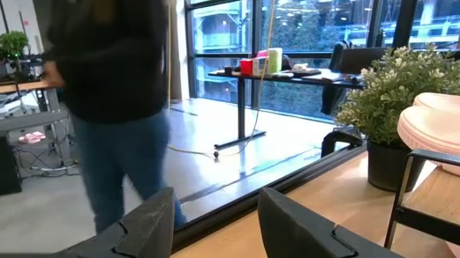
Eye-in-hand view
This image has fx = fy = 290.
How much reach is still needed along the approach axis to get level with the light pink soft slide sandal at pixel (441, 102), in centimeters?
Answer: About 17.9cm.
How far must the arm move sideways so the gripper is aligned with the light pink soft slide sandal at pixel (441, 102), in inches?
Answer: Right 9.1in.
